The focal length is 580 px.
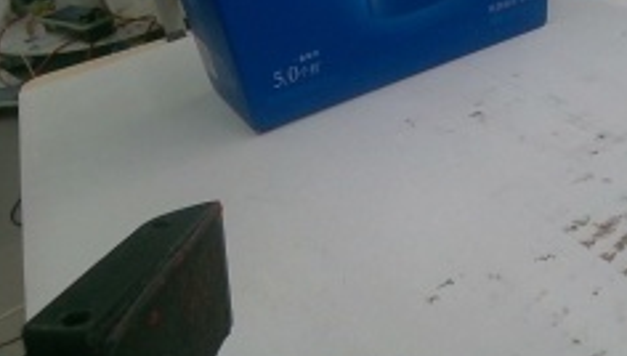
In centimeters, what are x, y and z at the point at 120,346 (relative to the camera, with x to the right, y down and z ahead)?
(-2.1, 1.9, 6.8)

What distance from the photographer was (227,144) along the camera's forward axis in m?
0.427

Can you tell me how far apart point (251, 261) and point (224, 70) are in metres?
0.166

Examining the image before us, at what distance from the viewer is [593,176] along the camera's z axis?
306mm

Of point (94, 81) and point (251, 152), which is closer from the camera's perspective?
point (251, 152)

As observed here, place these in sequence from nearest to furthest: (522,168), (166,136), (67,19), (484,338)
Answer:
(484,338)
(522,168)
(166,136)
(67,19)

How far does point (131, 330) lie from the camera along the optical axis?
7.0 centimetres

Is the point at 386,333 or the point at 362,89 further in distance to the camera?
the point at 362,89

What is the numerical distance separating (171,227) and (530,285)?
207 millimetres

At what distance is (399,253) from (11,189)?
229.0 centimetres

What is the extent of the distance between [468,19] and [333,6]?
11.9 centimetres

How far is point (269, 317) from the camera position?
277 millimetres

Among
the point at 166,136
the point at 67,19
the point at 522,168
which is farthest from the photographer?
the point at 67,19

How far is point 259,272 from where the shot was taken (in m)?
0.305

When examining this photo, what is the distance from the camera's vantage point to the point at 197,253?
0.293ft

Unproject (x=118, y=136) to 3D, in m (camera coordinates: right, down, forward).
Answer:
(-0.148, -0.031, 0.478)

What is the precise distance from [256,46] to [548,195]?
0.686 ft

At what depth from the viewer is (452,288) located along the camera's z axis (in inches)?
10.34

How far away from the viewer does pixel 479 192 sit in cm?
31.8

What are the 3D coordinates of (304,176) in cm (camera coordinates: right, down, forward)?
(-0.4, -0.1, 36.8)

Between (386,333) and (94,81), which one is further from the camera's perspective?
(94,81)

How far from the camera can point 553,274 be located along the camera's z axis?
25.6 cm

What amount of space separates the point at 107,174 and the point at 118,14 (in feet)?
9.398
